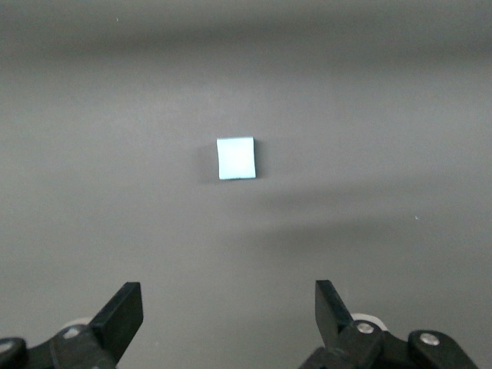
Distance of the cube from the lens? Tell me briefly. 18.4 inches from the camera.
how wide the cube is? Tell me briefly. Approximately 2.3 inches.
